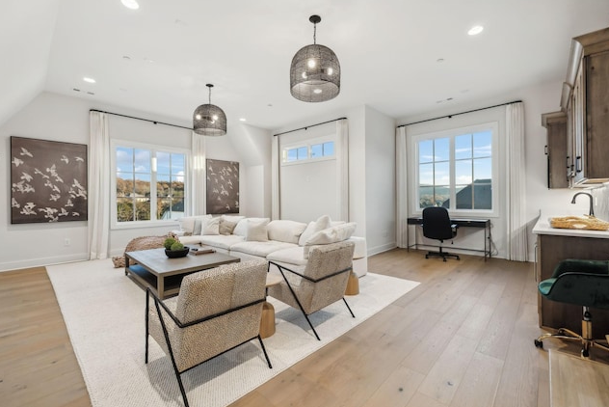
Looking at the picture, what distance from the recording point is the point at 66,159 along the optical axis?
514cm

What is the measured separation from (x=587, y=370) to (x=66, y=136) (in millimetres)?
7371

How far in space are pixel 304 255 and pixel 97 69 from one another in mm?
4227

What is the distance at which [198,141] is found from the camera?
6853 millimetres

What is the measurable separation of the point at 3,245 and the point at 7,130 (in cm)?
196

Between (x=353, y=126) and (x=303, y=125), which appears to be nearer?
(x=353, y=126)

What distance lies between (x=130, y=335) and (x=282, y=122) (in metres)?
5.80

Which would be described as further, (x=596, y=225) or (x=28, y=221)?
(x=28, y=221)

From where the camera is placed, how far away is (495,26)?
313cm

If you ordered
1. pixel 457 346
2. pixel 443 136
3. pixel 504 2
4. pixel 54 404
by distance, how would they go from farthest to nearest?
pixel 443 136 > pixel 504 2 > pixel 457 346 > pixel 54 404

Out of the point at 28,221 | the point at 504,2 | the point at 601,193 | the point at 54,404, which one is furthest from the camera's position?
the point at 28,221

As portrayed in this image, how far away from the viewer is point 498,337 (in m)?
2.43

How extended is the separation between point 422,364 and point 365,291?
1527mm

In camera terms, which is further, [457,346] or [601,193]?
[601,193]

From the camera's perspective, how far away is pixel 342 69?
4.18 meters

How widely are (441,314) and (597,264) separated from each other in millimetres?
1333

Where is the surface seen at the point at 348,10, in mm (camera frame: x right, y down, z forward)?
(455, -2007, 2826)

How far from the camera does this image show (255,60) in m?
3.90

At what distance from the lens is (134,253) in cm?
405

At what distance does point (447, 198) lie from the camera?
19.8ft

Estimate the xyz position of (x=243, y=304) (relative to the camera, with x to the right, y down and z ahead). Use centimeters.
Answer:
(-41, 67, 182)

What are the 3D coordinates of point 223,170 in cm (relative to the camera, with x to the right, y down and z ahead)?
(-222, -91, 742)

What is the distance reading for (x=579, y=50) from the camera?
2066 mm
